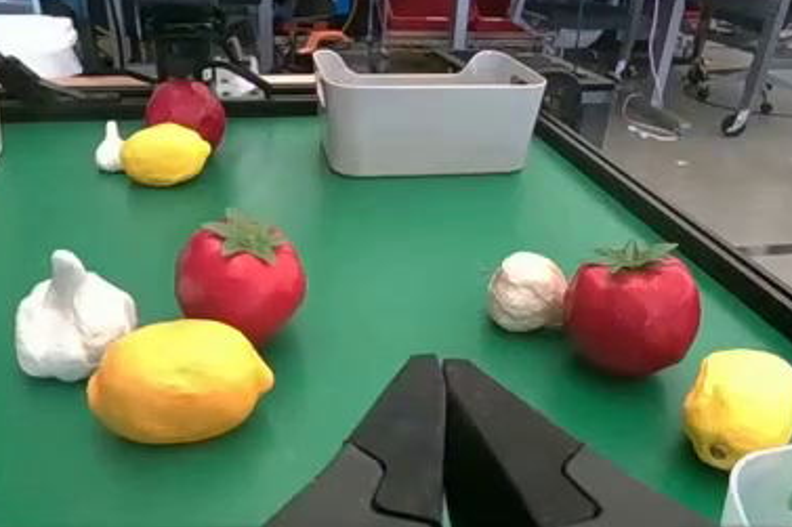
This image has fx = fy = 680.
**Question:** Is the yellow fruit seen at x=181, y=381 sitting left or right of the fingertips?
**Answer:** left

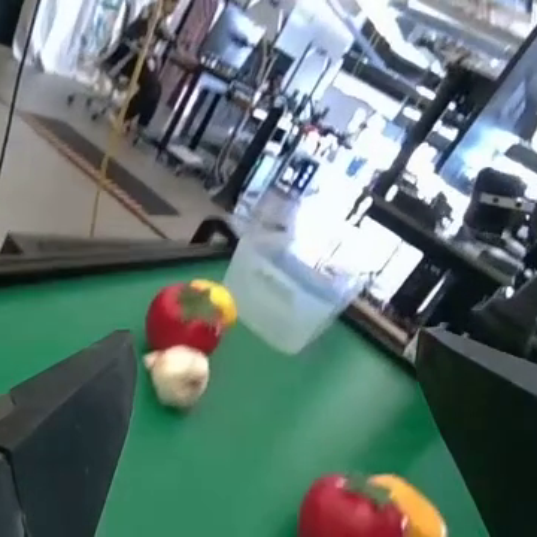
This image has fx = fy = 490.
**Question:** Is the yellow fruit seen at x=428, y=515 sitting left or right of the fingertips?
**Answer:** right

